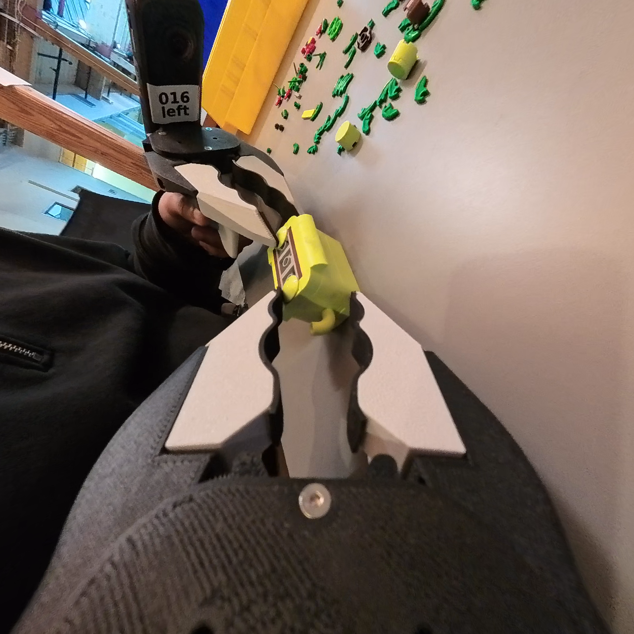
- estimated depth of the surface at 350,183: 204 millimetres
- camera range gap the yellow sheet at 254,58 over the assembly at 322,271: 321 millimetres
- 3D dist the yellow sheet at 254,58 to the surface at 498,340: 613 millimetres
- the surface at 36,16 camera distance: 3632 millimetres
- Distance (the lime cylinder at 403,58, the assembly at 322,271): 155 millimetres
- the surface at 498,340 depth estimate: 99 millimetres
